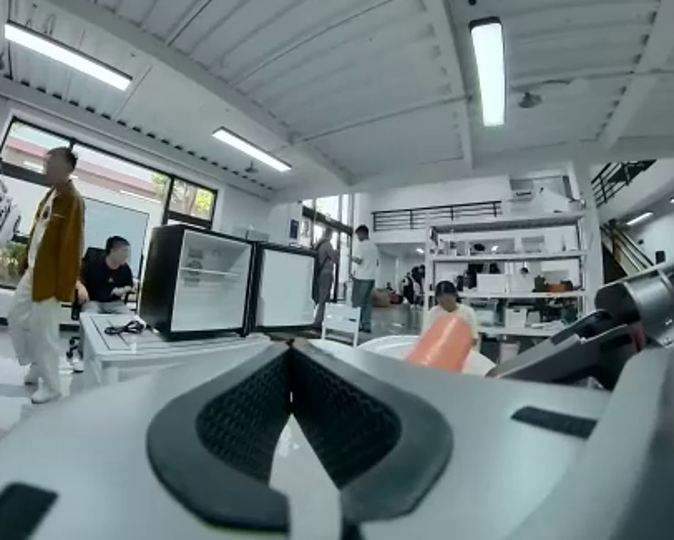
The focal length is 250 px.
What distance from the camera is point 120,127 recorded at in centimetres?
228.6

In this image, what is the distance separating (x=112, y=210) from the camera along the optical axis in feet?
8.245

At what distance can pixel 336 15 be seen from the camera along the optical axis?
124.6cm

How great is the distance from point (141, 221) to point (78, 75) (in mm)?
2138

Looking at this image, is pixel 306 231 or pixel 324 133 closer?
pixel 324 133

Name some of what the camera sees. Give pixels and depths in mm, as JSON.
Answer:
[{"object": "fridge", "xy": [198, 284], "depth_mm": 1130}, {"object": "carrot", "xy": [442, 344], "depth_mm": 203}]

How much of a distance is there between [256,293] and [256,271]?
0.106 metres

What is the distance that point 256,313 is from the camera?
119.1 centimetres

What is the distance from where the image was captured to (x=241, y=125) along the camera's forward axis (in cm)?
264.0

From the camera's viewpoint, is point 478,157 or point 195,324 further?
point 478,157

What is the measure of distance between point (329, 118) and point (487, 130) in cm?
196.3

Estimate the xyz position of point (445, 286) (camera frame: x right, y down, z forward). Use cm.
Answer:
(85.4, 14.4, 199.0)

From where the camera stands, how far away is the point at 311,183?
4.529m

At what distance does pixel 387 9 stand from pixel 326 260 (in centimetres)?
334.4

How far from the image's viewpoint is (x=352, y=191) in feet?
13.906

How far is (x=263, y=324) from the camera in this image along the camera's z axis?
1204mm

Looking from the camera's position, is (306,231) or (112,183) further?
(306,231)

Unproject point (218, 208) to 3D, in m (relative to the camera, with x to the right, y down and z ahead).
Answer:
(-2.061, -1.042, 3.955)
